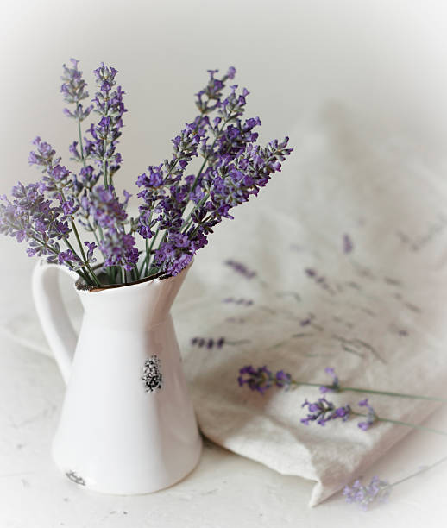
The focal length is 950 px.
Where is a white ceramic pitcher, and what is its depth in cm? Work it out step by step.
Position in the image: (119, 386)
Opposite edges: (74, 273), (143, 493)
Size in pixels = √((143 − 74)² + (493 − 273)²) = 231 px
Real size ≈ 12.1 cm
Depth = focal length × real size ÷ size in pixels = 950 × 12.1 ÷ 231 = 49.8 cm
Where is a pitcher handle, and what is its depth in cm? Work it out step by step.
Position in the image: (54, 314)
Opposite edges: (42, 259), (67, 381)
Size in pixels = √((67 − 42)² + (381 − 259)²) = 125 px
Real size ≈ 7.0 cm
Depth = focal length × real size ÷ size in pixels = 950 × 7.0 ÷ 125 = 53.2 cm
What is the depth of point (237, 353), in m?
0.60
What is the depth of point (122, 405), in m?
0.49
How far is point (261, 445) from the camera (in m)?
0.53
